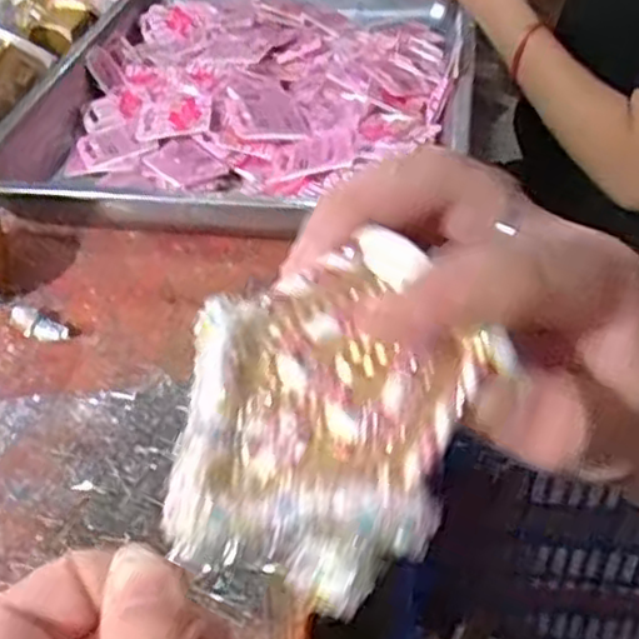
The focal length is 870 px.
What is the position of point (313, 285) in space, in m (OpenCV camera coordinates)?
(-0.002, -0.008, 0.204)

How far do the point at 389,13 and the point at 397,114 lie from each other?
0.743 ft

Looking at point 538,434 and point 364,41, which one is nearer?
point 538,434

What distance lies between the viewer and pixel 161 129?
2.206ft

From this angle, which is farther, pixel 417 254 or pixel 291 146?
pixel 291 146

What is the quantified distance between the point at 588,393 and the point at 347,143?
1.415ft

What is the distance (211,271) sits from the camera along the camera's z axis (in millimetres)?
572

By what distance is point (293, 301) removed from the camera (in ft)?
0.66

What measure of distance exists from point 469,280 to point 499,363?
0.074 feet

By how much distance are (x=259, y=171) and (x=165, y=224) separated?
0.296 ft

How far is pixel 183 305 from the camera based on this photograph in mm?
543

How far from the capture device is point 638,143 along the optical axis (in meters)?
0.71

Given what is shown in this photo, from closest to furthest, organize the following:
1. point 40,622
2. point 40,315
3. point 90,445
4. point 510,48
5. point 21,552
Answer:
point 40,622, point 21,552, point 90,445, point 40,315, point 510,48

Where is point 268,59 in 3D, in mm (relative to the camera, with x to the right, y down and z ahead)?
(-46, -232, 772)

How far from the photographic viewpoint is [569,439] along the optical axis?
8.19 inches

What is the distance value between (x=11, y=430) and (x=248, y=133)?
31.3 centimetres

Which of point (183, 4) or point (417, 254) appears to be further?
point (183, 4)

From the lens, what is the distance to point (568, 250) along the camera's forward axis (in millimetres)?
225

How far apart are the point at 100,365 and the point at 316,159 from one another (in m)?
0.23

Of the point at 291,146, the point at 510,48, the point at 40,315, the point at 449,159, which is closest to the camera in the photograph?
the point at 449,159

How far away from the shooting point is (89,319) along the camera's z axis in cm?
53.2

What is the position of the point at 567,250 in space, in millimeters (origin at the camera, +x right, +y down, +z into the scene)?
(62, -17, 225)

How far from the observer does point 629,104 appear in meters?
0.70
